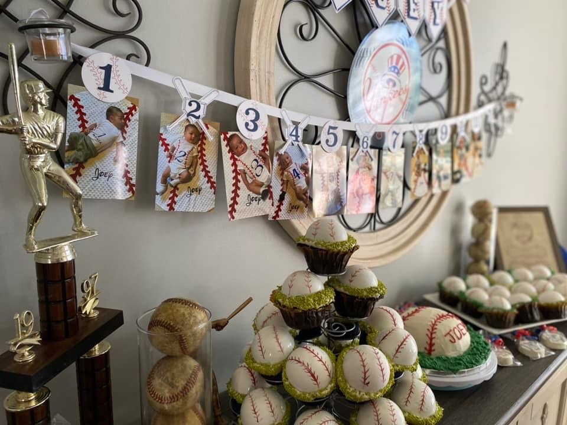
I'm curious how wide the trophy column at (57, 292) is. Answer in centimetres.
I'd estimate 4.8 centimetres.

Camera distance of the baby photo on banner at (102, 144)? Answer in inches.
Approximately 35.7 inches.

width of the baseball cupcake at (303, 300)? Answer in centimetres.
Just about 8.1 centimetres.

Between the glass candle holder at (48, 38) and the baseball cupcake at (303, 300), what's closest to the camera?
The glass candle holder is nearer.

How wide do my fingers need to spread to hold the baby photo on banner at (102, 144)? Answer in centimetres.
It's about 10.0 centimetres across.

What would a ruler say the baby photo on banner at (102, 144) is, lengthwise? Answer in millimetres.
About 156 millimetres.

